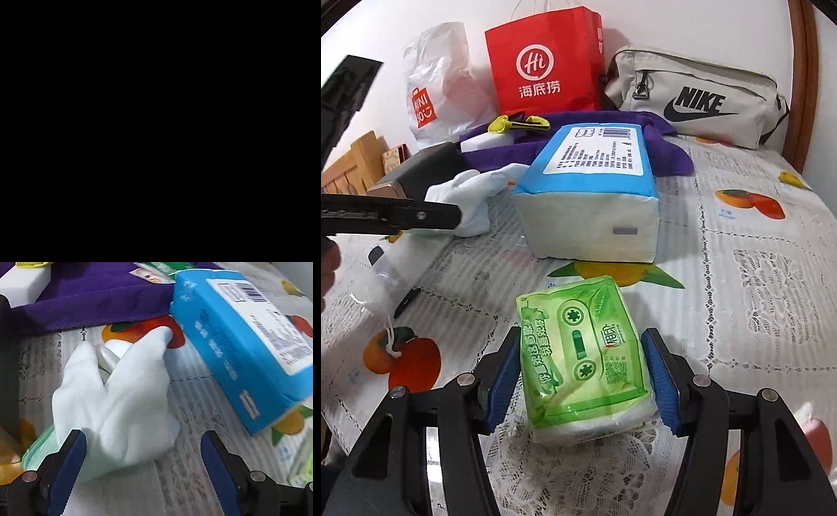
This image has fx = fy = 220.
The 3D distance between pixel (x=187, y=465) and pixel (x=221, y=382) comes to 7.8 cm.
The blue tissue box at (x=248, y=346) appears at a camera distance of 14.0 cm.
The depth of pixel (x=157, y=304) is 20.6 cm.
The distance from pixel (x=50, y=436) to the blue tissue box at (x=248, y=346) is 14.3 cm.
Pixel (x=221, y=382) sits 18.2 cm from the camera.
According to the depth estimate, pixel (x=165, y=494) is 13.1 cm from the camera.
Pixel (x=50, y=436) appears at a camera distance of 11.5 cm.
